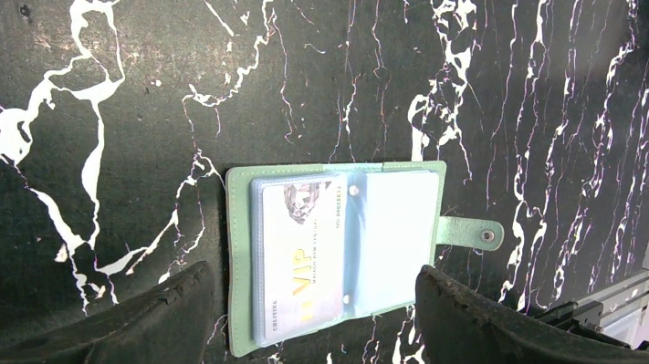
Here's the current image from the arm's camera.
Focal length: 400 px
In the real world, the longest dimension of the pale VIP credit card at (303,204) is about 0.09 m.
